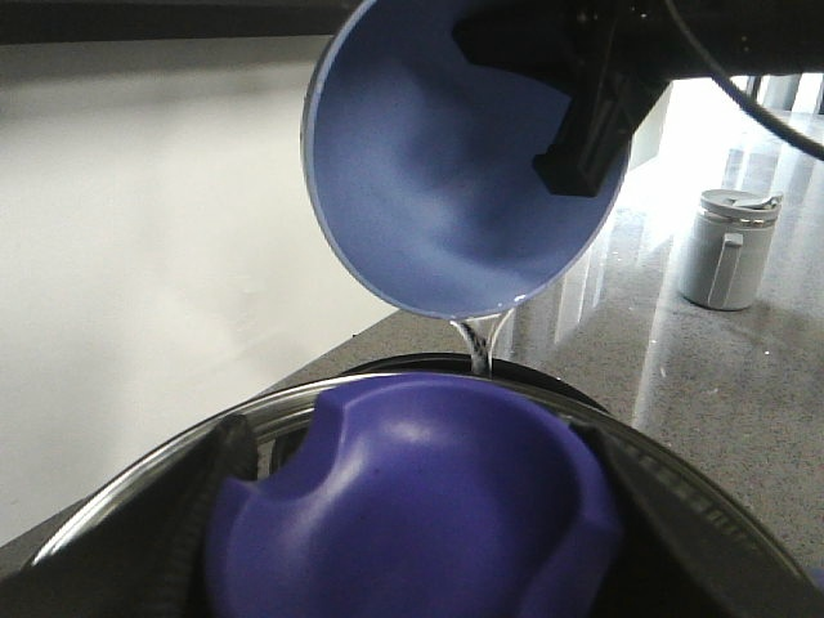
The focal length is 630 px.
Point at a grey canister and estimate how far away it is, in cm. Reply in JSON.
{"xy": [730, 237], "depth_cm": 70.4}
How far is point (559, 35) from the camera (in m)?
0.27
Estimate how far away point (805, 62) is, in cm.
22.0
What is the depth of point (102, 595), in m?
0.07
